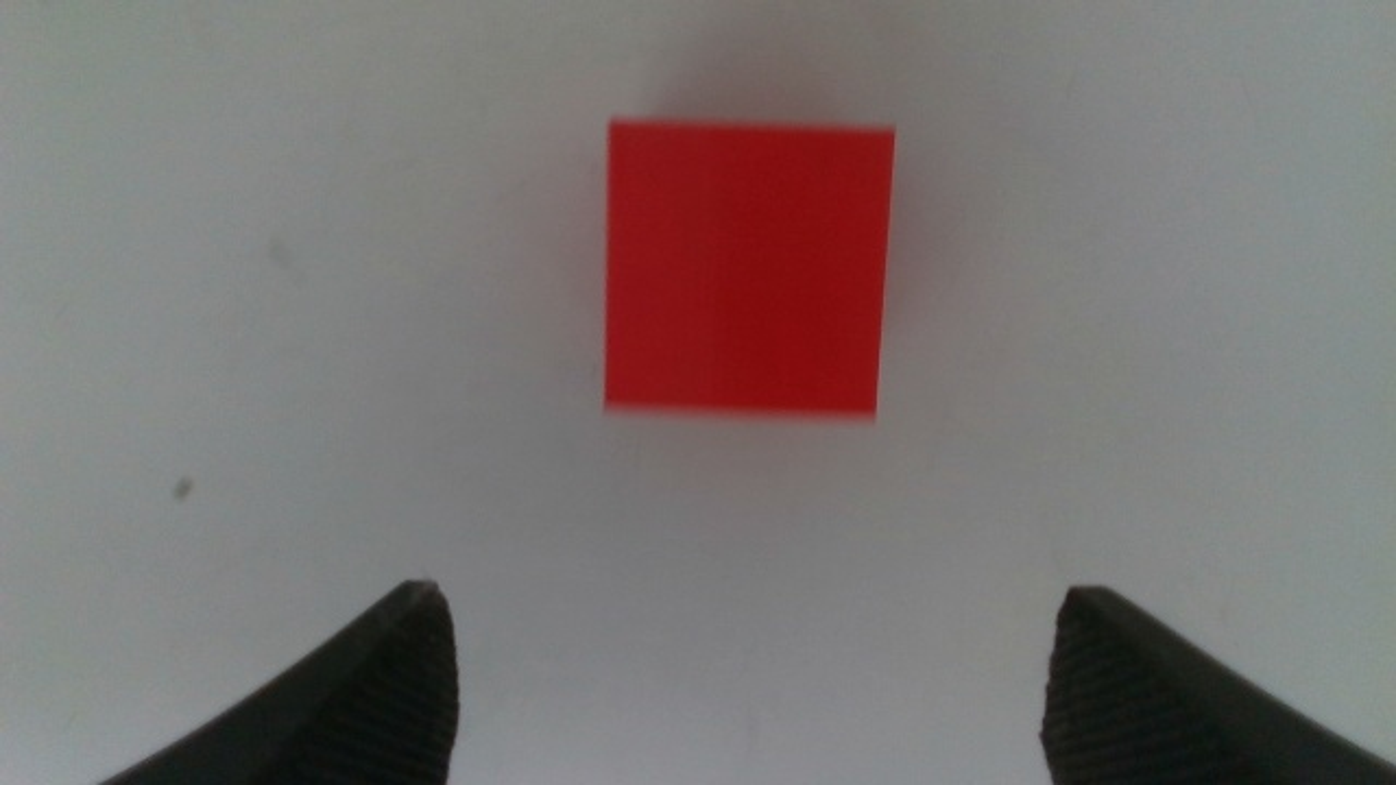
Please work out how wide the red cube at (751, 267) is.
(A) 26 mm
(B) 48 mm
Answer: B
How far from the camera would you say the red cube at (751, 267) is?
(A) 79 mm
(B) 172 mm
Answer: B
